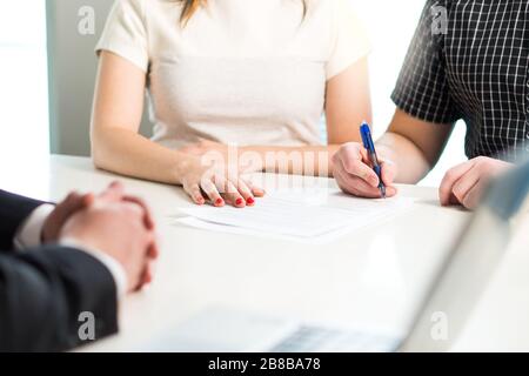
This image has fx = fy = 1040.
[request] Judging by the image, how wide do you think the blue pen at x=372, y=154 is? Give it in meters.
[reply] Close to 0.01 m.
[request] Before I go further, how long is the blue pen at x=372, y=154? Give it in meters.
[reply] 0.14 m.
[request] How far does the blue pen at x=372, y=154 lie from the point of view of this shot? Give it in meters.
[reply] Its depth is about 1.91 m.
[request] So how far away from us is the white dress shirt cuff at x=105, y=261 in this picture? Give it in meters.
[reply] The camera is 1.20 m from the white dress shirt cuff at x=105, y=261.
